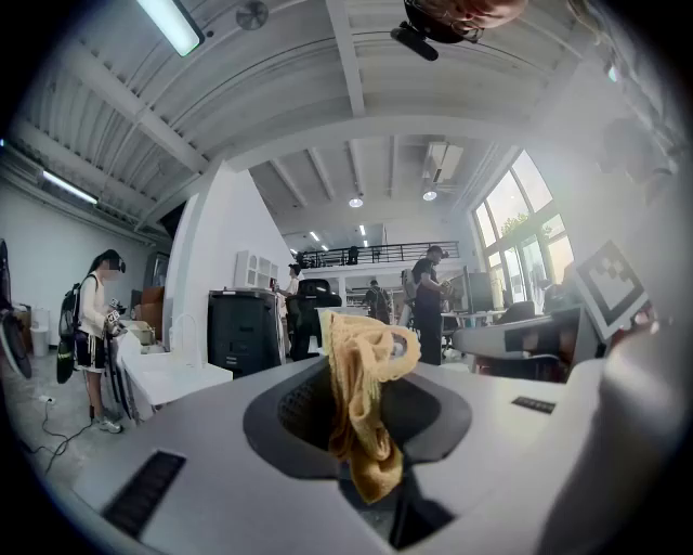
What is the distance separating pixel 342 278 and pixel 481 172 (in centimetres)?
596.3

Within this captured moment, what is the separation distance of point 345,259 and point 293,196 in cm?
353.5

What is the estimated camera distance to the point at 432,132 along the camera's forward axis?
110.3cm

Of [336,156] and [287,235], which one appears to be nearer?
[336,156]

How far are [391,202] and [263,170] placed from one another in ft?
16.796

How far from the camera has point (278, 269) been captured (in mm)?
3673

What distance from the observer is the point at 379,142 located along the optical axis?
14.293 feet

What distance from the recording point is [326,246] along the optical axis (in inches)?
303.83

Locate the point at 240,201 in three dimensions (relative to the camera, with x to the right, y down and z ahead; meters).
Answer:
(-1.974, -1.366, 2.507)

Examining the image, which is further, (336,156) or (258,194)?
(336,156)

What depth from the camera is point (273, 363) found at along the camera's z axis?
4.346 ft

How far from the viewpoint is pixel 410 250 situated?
19.920ft

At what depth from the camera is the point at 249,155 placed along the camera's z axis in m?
1.267

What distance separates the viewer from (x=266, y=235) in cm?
332.8

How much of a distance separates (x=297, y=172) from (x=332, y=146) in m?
1.699

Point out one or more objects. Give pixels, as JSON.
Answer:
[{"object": "cloth", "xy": [362, 418]}]

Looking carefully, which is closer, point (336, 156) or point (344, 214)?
point (336, 156)

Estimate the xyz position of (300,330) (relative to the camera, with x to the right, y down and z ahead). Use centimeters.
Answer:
(-44.6, 48.8, 141.3)
